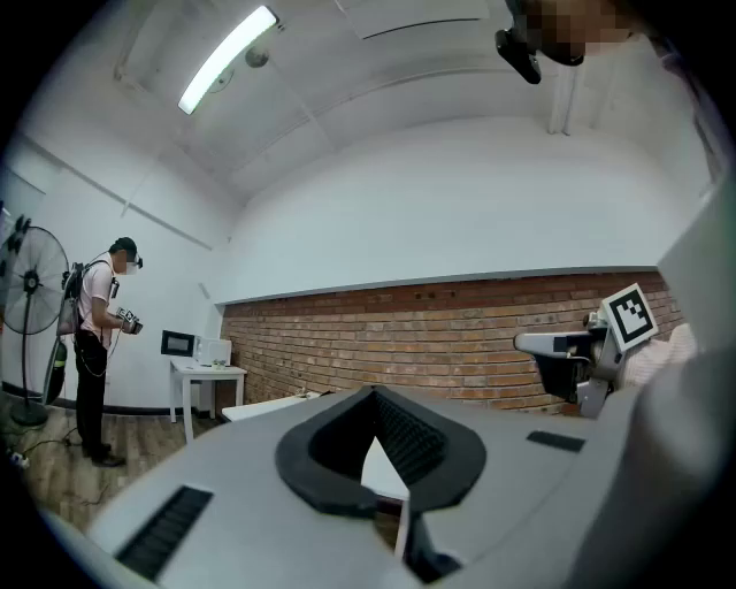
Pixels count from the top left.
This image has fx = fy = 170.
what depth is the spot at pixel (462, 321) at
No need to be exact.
85 centimeters
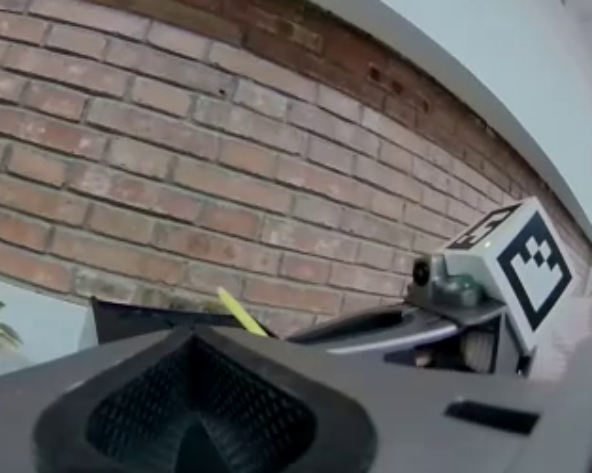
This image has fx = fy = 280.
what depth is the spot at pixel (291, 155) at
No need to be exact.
55 centimeters
